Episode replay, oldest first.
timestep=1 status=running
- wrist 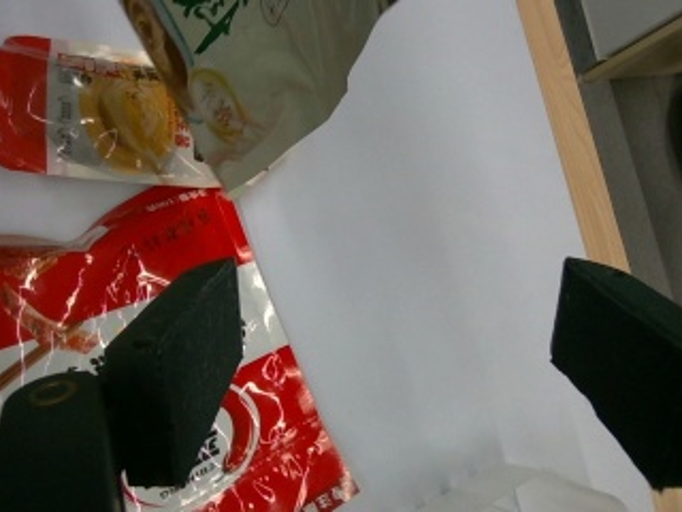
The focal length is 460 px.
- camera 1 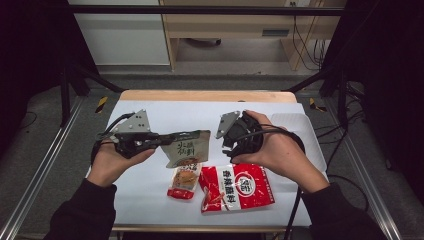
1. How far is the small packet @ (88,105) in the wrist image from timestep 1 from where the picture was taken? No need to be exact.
The camera's distance to the small packet @ (88,105) in the wrist image from timestep 1 comes out to 251 millimetres.
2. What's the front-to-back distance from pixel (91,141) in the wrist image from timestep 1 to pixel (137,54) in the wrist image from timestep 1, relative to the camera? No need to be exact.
The difference in camera distance, pixel (137,54) in the wrist image from timestep 1 minus pixel (91,141) in the wrist image from timestep 1, is 39 millimetres.
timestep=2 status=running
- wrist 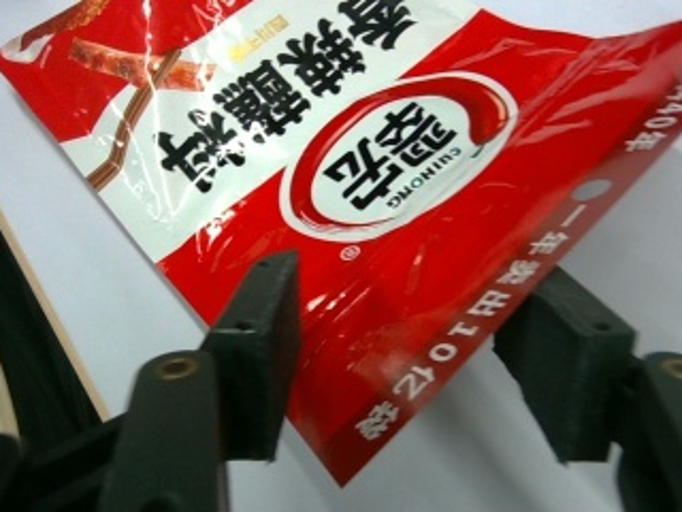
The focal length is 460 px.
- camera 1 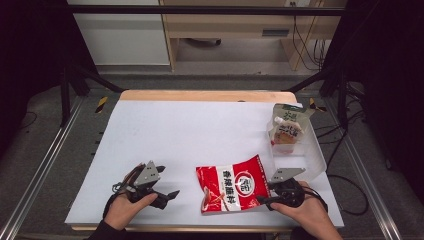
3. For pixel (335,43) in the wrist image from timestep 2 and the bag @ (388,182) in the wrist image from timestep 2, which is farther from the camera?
Of pixel (335,43) in the wrist image from timestep 2 and the bag @ (388,182) in the wrist image from timestep 2, the one sitting further away is pixel (335,43) in the wrist image from timestep 2.
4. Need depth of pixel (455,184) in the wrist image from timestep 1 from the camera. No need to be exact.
Looking through the camera, pixel (455,184) in the wrist image from timestep 1 is about 377 millimetres away.
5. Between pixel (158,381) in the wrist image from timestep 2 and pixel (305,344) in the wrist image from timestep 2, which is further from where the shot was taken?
Of pixel (305,344) in the wrist image from timestep 2 and pixel (158,381) in the wrist image from timestep 2, the one with the larger depth is pixel (305,344) in the wrist image from timestep 2.
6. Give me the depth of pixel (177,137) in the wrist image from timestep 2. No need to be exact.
From where the picture was taken, pixel (177,137) in the wrist image from timestep 2 is about 158 millimetres away.
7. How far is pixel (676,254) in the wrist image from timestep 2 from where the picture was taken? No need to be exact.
Looking through the camera, pixel (676,254) in the wrist image from timestep 2 is about 139 millimetres away.
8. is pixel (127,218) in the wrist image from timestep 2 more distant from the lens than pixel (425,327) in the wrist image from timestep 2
yes
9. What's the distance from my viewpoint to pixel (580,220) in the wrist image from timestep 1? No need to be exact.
Along the camera's viewing axis, pixel (580,220) in the wrist image from timestep 1 is 462 millimetres out.
